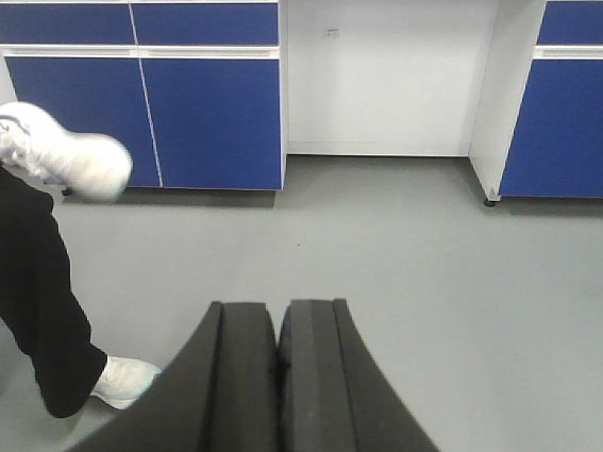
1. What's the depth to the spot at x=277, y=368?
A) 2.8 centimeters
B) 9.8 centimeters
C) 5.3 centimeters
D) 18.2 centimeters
B) 9.8 centimeters
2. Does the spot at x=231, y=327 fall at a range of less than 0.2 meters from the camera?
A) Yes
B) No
A) Yes
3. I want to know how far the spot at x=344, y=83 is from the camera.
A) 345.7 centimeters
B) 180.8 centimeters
B) 180.8 centimeters
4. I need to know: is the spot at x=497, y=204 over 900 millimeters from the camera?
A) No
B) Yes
B) Yes
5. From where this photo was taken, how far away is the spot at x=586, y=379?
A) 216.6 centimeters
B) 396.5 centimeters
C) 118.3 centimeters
C) 118.3 centimeters
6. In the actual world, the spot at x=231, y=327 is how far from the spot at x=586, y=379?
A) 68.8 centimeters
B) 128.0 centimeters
B) 128.0 centimeters
